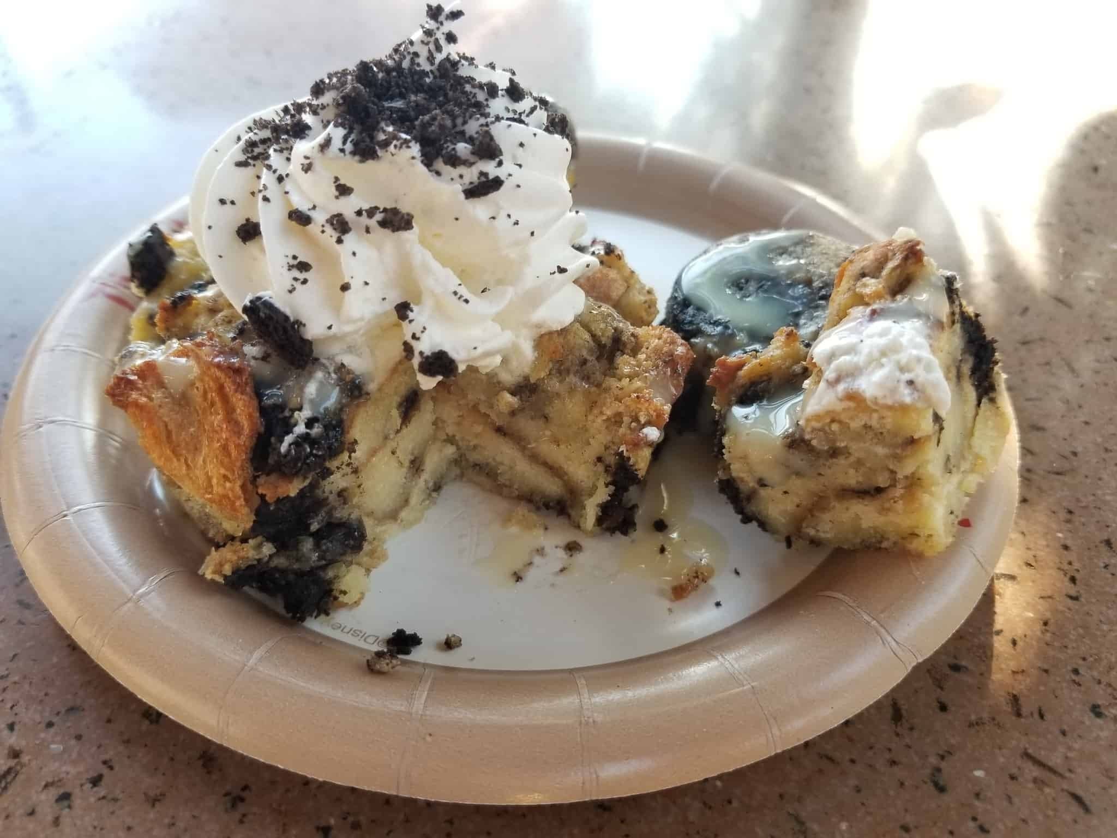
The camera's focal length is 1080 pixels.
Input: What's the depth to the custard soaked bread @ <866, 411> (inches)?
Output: about 8.4 in
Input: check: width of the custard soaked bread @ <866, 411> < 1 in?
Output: nope
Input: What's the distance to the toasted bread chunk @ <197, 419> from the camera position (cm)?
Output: about 21.9 cm
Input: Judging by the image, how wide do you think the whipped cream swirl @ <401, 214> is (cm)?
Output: about 8.4 cm
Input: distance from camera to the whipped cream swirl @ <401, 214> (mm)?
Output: about 224 mm
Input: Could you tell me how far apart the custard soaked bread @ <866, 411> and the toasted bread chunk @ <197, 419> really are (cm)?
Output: about 13.4 cm
